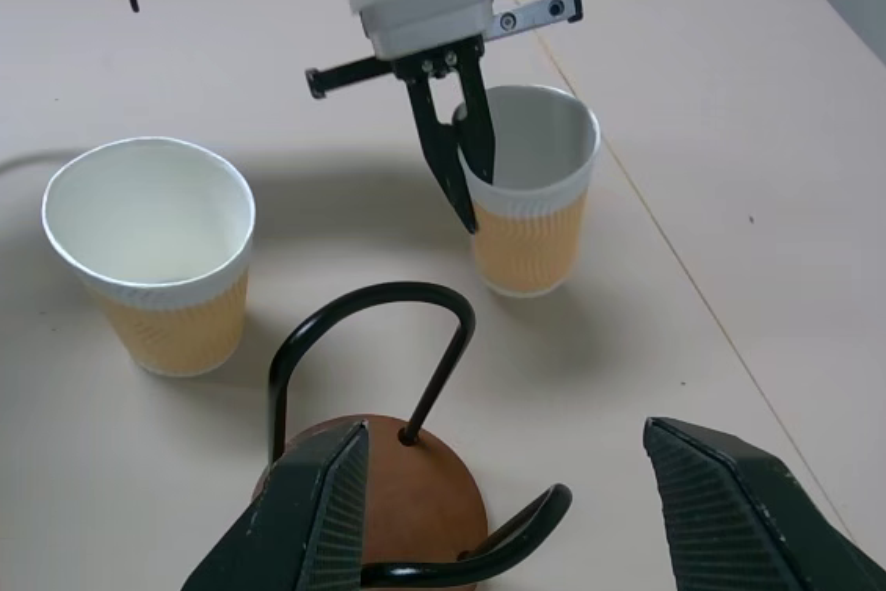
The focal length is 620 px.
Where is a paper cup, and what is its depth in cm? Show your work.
Position in the image: (148, 217)
Opposite edges: (101, 147), (239, 340)
Size in the image = sqrt((239 - 101)^2 + (340 - 147)^2) = 237 px
True size: about 9.8 cm
Distance = focal length * true size / size in the image = 620 * 9.8 / 237 = 25.6 cm
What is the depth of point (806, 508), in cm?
7.1
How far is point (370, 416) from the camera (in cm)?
30.1
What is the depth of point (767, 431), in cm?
36.5
